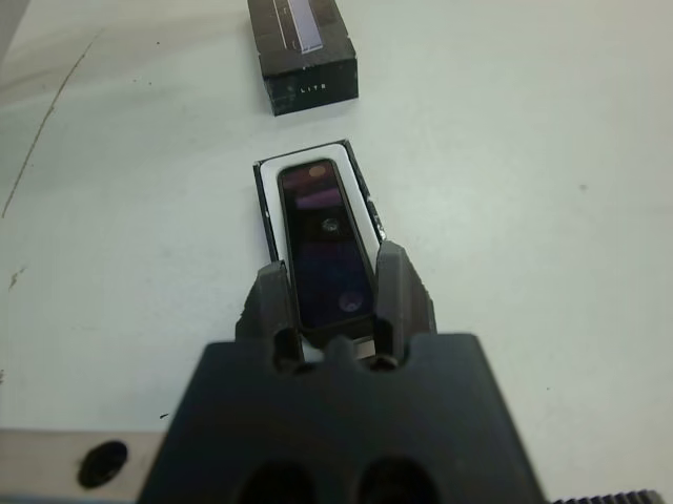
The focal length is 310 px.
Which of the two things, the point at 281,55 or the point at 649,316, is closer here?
the point at 649,316

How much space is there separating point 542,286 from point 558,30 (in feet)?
0.641

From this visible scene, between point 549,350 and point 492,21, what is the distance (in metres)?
0.225

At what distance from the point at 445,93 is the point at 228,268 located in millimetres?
161

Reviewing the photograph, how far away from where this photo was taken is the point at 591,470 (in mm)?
110

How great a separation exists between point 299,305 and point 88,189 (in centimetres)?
15.2

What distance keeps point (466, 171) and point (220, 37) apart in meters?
0.200

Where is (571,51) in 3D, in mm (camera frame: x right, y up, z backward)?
(147, 143, -200)

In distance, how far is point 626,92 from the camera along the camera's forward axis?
0.184 metres

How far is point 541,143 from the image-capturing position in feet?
0.558

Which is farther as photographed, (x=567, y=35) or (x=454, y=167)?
(x=567, y=35)

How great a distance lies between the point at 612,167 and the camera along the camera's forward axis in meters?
0.162

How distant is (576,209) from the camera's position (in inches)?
6.01

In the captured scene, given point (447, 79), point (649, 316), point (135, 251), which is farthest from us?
point (447, 79)

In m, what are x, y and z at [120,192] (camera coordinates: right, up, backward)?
(-0.125, 0.042, -0.171)

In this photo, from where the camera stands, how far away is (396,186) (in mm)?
162

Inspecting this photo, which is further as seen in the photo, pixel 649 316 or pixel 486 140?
pixel 486 140

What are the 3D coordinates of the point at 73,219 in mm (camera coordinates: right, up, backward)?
(-148, 27, -166)

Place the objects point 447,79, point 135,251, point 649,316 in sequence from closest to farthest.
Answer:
point 649,316
point 135,251
point 447,79

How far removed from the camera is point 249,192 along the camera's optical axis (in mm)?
166

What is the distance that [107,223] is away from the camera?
0.164 m

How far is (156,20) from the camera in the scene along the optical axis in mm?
234

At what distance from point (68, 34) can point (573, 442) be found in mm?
416
